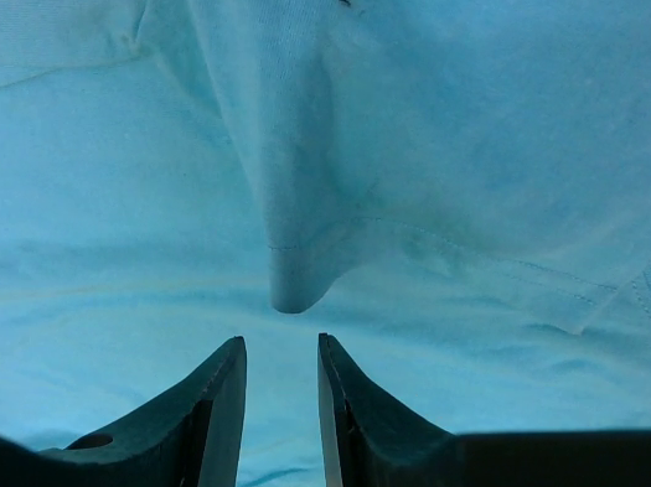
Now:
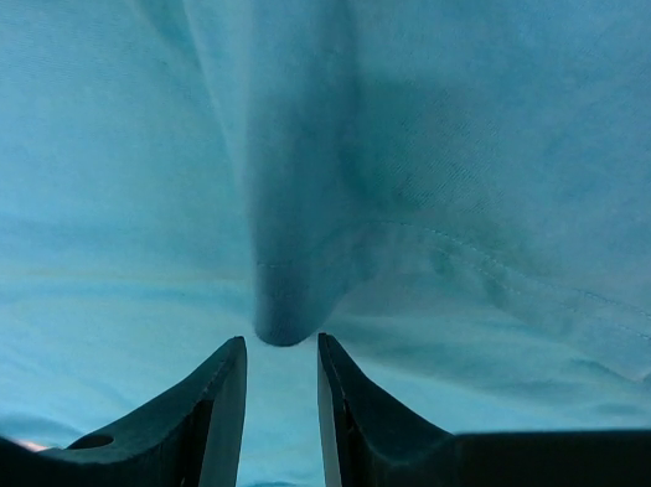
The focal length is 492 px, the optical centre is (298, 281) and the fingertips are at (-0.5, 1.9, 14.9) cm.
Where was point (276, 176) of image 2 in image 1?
[282, 184]
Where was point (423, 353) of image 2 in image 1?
[407, 331]
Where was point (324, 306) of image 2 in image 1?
[322, 283]
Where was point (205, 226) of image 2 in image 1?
[222, 237]
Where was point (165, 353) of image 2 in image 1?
[186, 352]
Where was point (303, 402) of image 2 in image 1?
[309, 387]
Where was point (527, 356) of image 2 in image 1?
[492, 325]
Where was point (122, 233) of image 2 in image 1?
[151, 248]
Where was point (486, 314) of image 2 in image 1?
[452, 291]
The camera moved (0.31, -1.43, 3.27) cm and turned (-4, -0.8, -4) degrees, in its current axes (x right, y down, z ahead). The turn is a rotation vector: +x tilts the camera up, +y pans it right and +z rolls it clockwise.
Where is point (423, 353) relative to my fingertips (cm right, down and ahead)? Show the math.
In image 1: (407, 331)
Lens distortion: small
Without the rotation = (407, 331) rotated by (4, 0.8, 4) degrees = (411, 304)
Disparity in y = 304 - 353 = -49 px
Pixels from centre = 304 - 281 = 23 px
Depth = (focal length × move down - pixels from centre × move ahead) / disparity = (492 × (-1.43) - 23 × 3.27) / (-49) = (-703.56 - 75.21) / (-49) = -778.77 / (-49) = 15.9 cm
Right of the camera = (x - centre x) × depth / focal length = (423 - 298) × 15.9 / 492 = 4.0 cm
Down from the camera = (y - centre y) × depth / focal length = (353 - 281) × 15.9 / 492 = 2.3 cm
Offset = (right, down, depth) - fingertips = (4.0, 2.3, 15.9) - (-0.5, 1.9, 14.9) = (4.5, 0.4, 1.0) cm
Between the fingers? maybe
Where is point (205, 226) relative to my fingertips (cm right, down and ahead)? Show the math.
In image 1: (222, 237)
Lens distortion: small
Without the rotation = (222, 237) rotated by (4, 0.8, 4) degrees = (233, 197)
Disparity in y = 197 - 226 = -29 px
Pixels from centre = 197 - 281 = -84 px
Depth = (focal length × move down - pixels from centre × move ahead) / disparity = (492 × (-1.43) - (-84) × 3.27) / (-29) = (-703.56 - (-274.68)) / (-29) = -428.88 / (-29) = 14.8 cm
Right of the camera = (x - centre x) × depth / focal length = (205 - 298) × 14.8 / 492 = -2.8 cm
Down from the camera = (y - centre y) × depth / focal length = (226 - 281) × 14.8 / 492 = -1.7 cm
Offset = (right, down, depth) - fingertips = (-2.8, -1.7, 14.8) - (-0.5, 1.9, 14.9) = (-2.3, -3.6, -0.1) cm
Between the fingers? no
